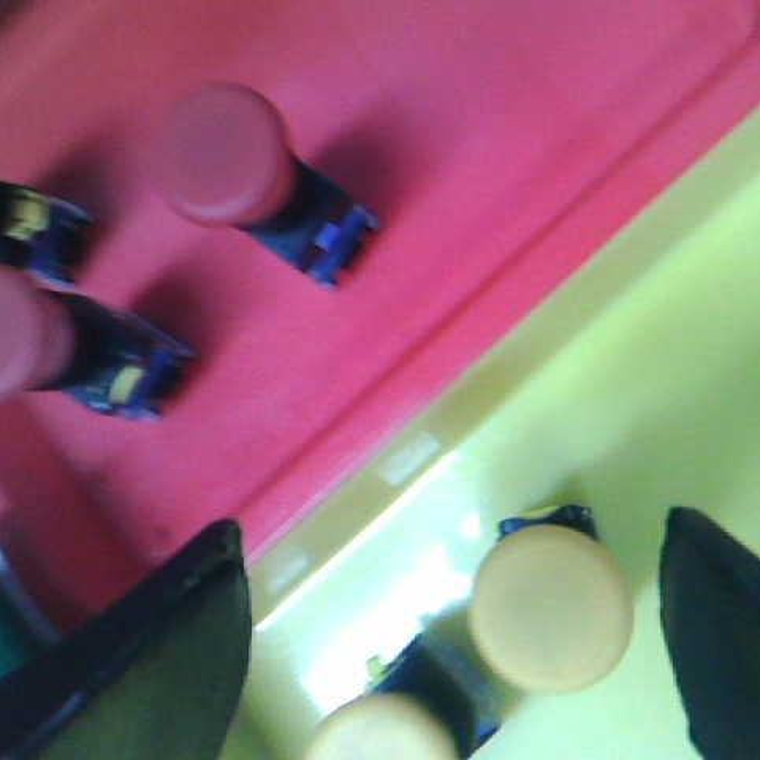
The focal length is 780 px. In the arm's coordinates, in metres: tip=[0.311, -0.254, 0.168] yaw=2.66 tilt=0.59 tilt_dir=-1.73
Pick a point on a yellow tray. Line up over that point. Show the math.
Yellow tray: at (748, 363)
Where the gripper would land: (529, 553)
Gap right in the image ≈ 0.063 m
Gap up in the image ≈ 0.057 m
Image right, in the arm's axes = (cos(yaw), sin(yaw)) = (cos(2.66), sin(2.66)) = (-0.886, 0.463)
Image up, in the arm's axes = (-sin(yaw), cos(yaw)) = (-0.463, -0.886)
Move = gap right · image right + gap up · image up = 0.063 · (-0.886, 0.463) + 0.057 · (-0.463, -0.886) = (-0.082, -0.021) m
Goal = tip + move = (0.311, -0.254) + (-0.082, -0.021) = (0.229, -0.275) m
Length of the move = √((-0.082)² + (-0.021)²) = 0.085 m
Lined up before the move (within 0.02 m)? 0.085 ≥ 0.02, so no
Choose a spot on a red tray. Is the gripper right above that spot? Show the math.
Red tray: at (474, 119)
Where the gripper would land: (529, 553)
Gap right in the image ≈ -0.022 m
Gap up in the image ≈ 0.148 m
Image right, in the arm's axes = (cos(yaw), sin(yaw)) = (cos(2.66), sin(2.66)) = (-0.886, 0.463)
Image up, in the arm's axes = (-sin(yaw), cos(yaw)) = (-0.463, -0.886)
Move = gap right · image right + gap up · image up = -0.022 · (-0.886, 0.463) + 0.148 · (-0.463, -0.886) = (-0.049, -0.141) m
Goal = tip + move = (0.311, -0.254) + (-0.049, -0.141) = (0.262, -0.395) m
Length of the move = √((-0.049)² + (-0.141)²) = 0.149 m
Lined up (within 0.02 m)? 0.149 ≥ 0.02, so no
